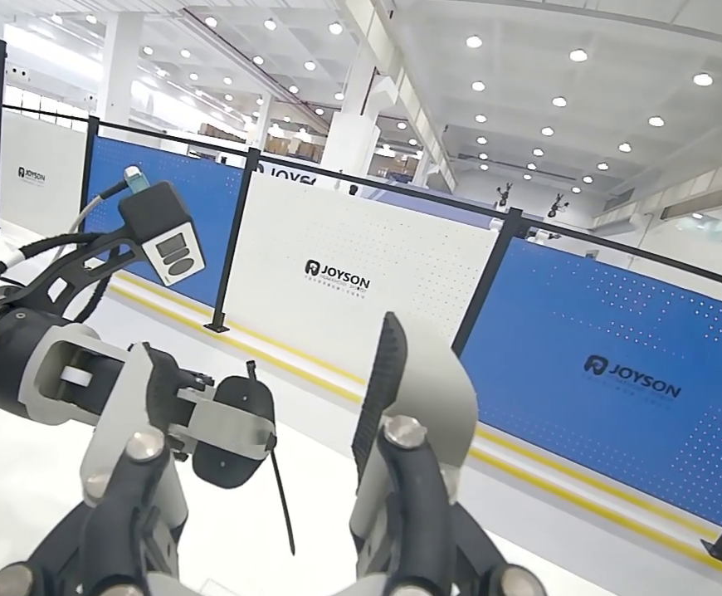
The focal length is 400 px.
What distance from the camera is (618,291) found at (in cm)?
187.0

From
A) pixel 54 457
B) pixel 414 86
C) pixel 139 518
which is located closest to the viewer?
pixel 139 518

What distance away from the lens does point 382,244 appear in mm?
2004

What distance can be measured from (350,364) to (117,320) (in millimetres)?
1321

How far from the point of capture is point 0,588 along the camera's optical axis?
0.170 ft

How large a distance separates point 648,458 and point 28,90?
6904 mm

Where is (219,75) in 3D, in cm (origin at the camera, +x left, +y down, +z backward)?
(213.3, -334.8, -594.2)

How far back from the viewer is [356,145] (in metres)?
5.097

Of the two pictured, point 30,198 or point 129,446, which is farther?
point 30,198

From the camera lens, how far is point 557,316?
191.0 centimetres

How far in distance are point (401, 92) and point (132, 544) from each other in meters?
6.146

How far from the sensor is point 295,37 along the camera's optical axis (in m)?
5.134

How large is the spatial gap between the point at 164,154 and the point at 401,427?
99.04 inches

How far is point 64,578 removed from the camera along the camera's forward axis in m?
0.056

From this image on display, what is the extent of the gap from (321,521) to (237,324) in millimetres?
1948

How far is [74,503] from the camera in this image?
1.168ft

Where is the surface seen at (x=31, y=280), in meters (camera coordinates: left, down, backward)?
(0.192, -0.009, -0.204)

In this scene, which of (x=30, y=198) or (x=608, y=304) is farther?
(x=30, y=198)

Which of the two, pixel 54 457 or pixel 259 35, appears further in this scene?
pixel 259 35

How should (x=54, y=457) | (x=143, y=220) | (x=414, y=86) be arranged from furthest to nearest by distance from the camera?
(x=414, y=86), (x=54, y=457), (x=143, y=220)

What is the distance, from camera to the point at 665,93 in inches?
189.37

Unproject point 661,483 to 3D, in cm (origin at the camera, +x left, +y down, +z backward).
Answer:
(-135.9, 85.0, -196.9)

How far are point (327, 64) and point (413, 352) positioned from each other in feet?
21.186
